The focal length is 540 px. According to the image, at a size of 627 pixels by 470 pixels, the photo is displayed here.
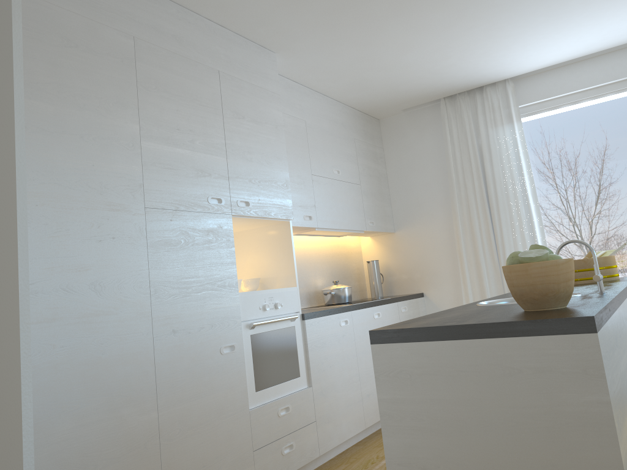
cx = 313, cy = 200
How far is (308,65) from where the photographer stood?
13.0 feet

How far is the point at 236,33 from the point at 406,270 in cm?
285

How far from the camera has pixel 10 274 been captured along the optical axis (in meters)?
1.02

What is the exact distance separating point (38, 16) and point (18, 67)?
1360 millimetres

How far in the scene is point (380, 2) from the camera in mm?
3192

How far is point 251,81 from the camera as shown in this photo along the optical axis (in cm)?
340

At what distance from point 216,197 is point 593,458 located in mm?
2133

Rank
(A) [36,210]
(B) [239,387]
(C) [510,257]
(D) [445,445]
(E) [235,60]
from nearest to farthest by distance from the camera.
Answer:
(D) [445,445]
(C) [510,257]
(A) [36,210]
(B) [239,387]
(E) [235,60]

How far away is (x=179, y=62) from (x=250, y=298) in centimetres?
135

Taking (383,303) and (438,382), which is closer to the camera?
(438,382)

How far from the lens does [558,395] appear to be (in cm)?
131

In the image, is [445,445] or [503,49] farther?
[503,49]

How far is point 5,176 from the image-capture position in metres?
1.06

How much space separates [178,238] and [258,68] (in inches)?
53.7

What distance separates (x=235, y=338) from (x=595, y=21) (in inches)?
127

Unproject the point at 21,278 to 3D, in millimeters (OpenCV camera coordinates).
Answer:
(-544, 144, 1010)

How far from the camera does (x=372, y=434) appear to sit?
3.97m

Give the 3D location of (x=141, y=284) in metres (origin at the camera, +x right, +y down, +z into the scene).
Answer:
(-0.76, 0.37, 2.41)

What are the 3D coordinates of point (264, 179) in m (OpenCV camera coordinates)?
(-0.30, -0.13, 3.33)

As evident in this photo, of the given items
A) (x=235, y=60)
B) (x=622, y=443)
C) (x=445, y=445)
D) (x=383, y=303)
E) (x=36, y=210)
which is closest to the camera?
(x=622, y=443)

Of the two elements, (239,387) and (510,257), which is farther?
(239,387)

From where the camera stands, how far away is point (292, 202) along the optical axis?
3892 millimetres

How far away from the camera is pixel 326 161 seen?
14.5 ft
